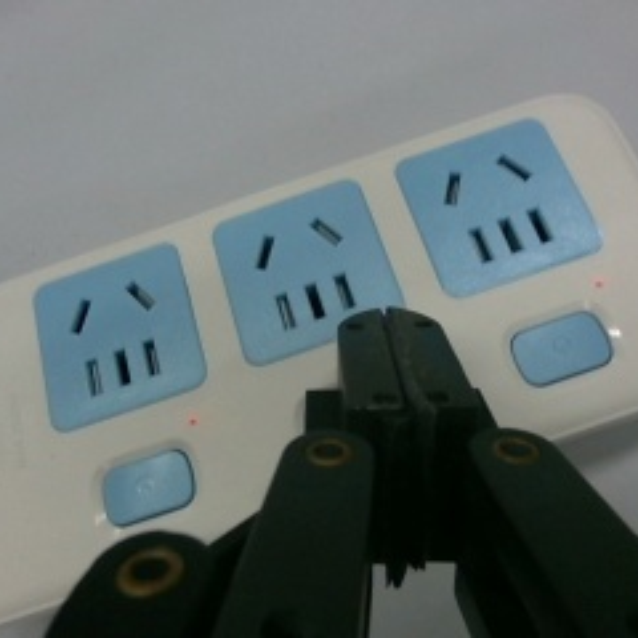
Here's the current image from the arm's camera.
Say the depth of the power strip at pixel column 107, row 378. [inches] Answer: 4.7 inches
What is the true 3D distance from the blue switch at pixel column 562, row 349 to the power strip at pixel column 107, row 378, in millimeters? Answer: 91 millimeters
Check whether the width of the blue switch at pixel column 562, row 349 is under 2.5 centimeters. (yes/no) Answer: Yes
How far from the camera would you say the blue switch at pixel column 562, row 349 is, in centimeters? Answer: 11.0 centimeters
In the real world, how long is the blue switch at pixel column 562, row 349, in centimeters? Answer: 1.7 centimeters
